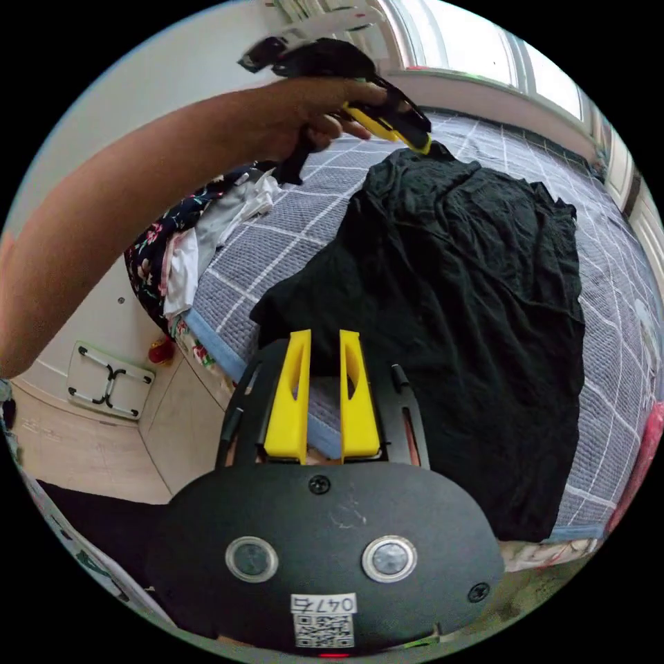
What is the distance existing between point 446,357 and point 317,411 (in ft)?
0.503

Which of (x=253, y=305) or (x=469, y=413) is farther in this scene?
(x=253, y=305)

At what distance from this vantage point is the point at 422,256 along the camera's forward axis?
23.2 cm

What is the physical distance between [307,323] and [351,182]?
389 mm

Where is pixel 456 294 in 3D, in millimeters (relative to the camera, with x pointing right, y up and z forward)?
(145, 50, 203)

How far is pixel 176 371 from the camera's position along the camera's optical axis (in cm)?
91.4

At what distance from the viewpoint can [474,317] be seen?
0.634ft

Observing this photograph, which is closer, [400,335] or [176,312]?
[400,335]

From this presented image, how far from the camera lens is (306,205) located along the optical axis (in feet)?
1.204

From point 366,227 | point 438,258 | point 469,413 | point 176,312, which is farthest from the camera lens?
point 176,312

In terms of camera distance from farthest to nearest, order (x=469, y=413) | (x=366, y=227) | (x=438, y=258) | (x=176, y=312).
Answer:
(x=176, y=312)
(x=366, y=227)
(x=438, y=258)
(x=469, y=413)

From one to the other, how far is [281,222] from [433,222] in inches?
11.72

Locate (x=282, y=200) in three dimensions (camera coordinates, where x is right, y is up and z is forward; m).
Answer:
(-0.132, 0.342, 0.407)

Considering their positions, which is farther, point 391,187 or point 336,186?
point 336,186

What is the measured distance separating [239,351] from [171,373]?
1102 millimetres

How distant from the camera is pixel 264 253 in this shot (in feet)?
1.083

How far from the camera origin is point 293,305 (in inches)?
8.84

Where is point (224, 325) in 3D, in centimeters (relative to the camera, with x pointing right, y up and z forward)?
(-18.0, 1.9, 28.6)

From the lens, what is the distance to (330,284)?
0.242m

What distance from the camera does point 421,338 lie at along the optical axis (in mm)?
200

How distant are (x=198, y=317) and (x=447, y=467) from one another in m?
0.432

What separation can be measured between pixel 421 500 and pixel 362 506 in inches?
0.67

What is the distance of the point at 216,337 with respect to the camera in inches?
11.06
